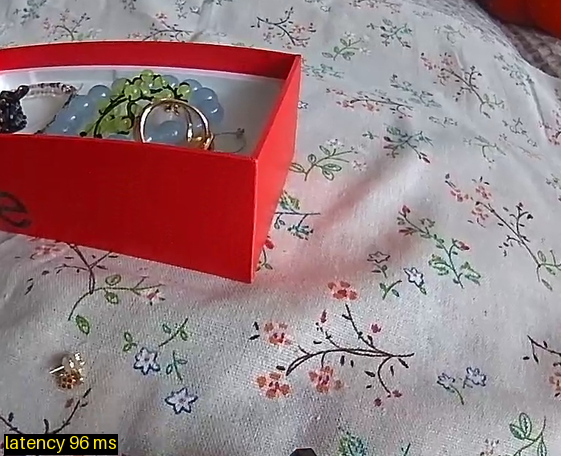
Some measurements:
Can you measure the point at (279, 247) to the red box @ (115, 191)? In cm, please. roughly 7.3 cm
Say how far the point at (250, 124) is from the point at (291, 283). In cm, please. roughly 6.4 cm
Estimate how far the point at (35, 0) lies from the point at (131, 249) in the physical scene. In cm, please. roughly 42.7 cm
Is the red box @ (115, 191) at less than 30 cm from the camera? yes
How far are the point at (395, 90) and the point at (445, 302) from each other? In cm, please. roughly 22.2 cm
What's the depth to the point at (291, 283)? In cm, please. roughly 17.2 cm
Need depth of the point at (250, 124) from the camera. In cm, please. roughly 17.8 cm
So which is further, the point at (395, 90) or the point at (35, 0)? the point at (35, 0)
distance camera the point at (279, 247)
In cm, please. roughly 19.3 cm
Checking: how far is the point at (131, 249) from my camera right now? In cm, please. roughly 17.3 cm
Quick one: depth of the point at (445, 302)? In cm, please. roughly 17.9 cm
